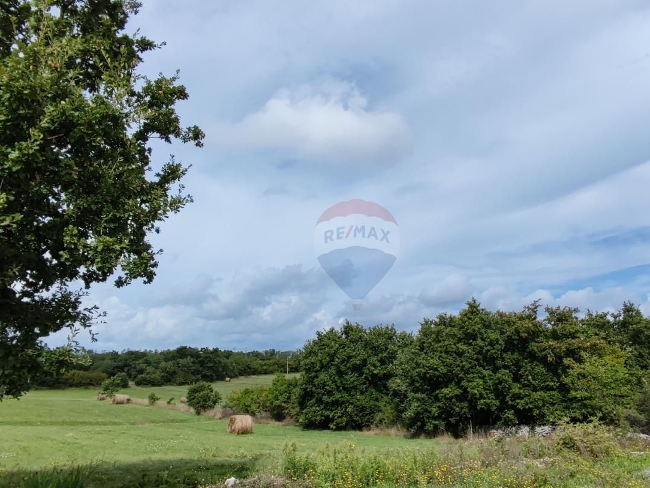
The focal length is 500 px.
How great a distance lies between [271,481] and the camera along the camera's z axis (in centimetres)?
1215

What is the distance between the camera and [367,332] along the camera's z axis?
146ft

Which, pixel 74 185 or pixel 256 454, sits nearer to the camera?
pixel 74 185

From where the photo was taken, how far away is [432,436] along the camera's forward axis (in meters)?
35.1

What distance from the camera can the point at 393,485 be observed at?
12198 millimetres

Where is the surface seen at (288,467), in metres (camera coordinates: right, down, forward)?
(-0.93, 6.04, 13.39)

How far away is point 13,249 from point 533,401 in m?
30.6

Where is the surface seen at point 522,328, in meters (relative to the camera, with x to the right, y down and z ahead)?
(13.53, 5.74, 32.95)

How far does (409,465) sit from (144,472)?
307 inches

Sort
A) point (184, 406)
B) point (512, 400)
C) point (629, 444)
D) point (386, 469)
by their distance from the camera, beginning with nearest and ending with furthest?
1. point (386, 469)
2. point (629, 444)
3. point (512, 400)
4. point (184, 406)

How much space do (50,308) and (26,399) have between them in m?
46.3

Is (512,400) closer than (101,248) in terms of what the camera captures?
No

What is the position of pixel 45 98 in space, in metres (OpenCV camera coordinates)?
(-4.68, -2.45, 8.81)

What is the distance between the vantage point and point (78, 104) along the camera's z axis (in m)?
9.05

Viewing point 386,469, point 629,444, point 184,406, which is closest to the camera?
point 386,469

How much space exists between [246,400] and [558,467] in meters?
39.2

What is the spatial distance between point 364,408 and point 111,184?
3495 centimetres

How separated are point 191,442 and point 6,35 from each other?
20799mm

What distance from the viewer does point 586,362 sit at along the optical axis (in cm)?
3054

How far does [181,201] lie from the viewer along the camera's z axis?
1116cm

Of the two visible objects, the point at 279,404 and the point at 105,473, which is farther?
the point at 279,404

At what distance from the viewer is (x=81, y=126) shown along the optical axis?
8876 millimetres

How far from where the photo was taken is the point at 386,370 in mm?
42122
